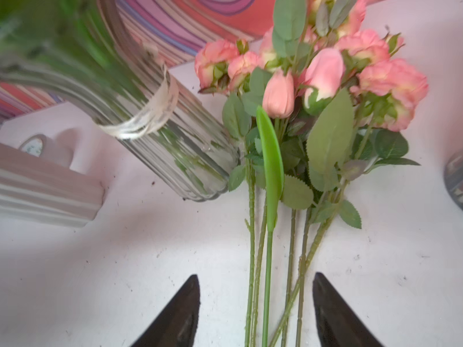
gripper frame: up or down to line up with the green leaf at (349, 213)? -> down
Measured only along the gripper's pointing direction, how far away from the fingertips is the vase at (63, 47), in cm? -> 5.4 centimeters
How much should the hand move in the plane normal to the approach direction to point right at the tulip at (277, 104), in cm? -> 1.9 centimeters right and 5.8 centimeters up
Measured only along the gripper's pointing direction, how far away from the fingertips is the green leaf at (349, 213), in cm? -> 10.3 centimeters
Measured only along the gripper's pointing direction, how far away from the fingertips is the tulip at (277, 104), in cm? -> 14.7 centimeters
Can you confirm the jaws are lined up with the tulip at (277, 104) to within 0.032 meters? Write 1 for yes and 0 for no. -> 0
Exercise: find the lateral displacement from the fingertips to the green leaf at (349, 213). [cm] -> 9.5 centimeters right
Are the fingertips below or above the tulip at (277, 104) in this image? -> below
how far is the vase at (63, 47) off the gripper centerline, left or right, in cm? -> 10.2 centimeters left
